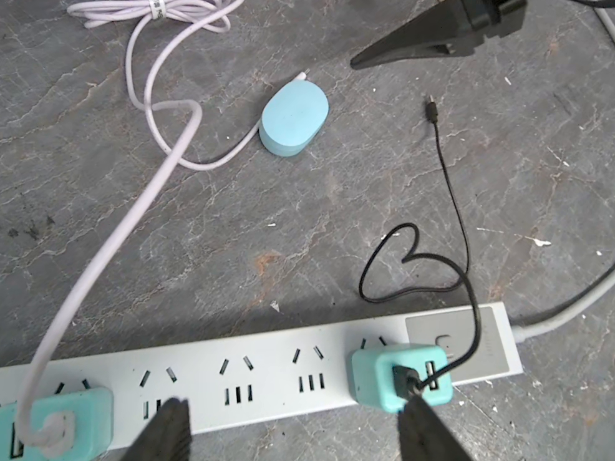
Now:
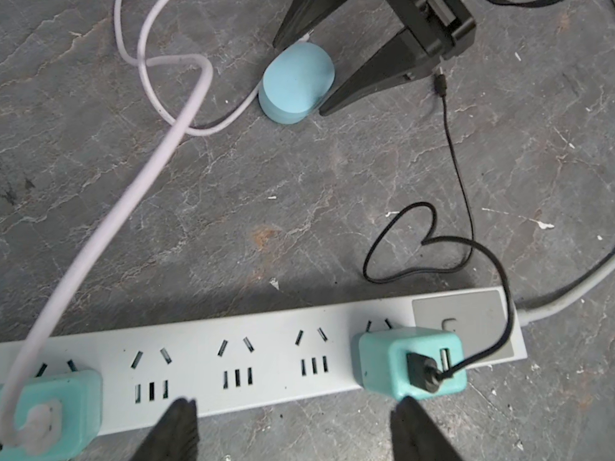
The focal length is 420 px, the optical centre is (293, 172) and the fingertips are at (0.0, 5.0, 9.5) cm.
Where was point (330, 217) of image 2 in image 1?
[327, 241]
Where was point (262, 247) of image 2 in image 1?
[262, 272]
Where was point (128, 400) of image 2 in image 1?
[136, 416]
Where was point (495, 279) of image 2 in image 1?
[492, 296]
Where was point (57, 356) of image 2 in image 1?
[73, 376]
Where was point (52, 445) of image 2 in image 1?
[66, 451]
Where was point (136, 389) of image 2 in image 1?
[144, 406]
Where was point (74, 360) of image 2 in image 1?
[88, 379]
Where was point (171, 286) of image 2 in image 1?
[178, 310]
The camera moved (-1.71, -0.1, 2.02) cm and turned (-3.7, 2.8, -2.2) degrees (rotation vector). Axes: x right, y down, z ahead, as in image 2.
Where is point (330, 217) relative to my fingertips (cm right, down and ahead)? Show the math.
Match in image 1: (327, 241)
Lens distortion: small
Without the rotation = (327, 241) rotated by (3.7, -2.8, 2.2) degrees = (304, 214)
Shift in x = 304 - 330 = -26 px
Pixels from centre = 304 - 293 = 11 px
Depth = (focal length * move right - pixels from centre * move ahead) / shift = (420 * (-1.71) - 11 * 2.02) / (-26) = (-718.2 - 22.22) / (-26) = -740.42 / (-26) = 28.5 cm
Right of the camera ≈ 2.5 cm
Down from the camera ≈ 2.9 cm
Offset = (right, down, depth) - fingertips = (2.5, 2.9, 28.5) - (0.0, 5.0, 9.5) = (2.5, -2.1, 19.0) cm
Would closing now pinch that exact spot? no
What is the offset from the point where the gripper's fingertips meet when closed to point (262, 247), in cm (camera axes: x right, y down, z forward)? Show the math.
Match in image 1: (262, 272)
Lens distortion: small
Without the rotation = (262, 272) rotated by (3.7, -2.8, 2.2) degrees = (239, 243)
Shift in x = 239 - 262 = -23 px
Pixels from centre = 239 - 293 = -54 px
Depth = (focal length * move right - pixels from centre * move ahead) / shift = (420 * (-1.71) - (-54) * 2.02) / (-23) = (-718.2 - (-109.08)) / (-23) = -609.12 / (-23) = 26.5 cm
Right of the camera ≈ -2.0 cm
Down from the camera ≈ 4.5 cm
Offset = (right, down, depth) - fingertips = (-2.0, 4.5, 26.5) - (0.0, 5.0, 9.5) = (-2.0, -0.5, 17.0) cm
Would closing now pinch that exact spot? no
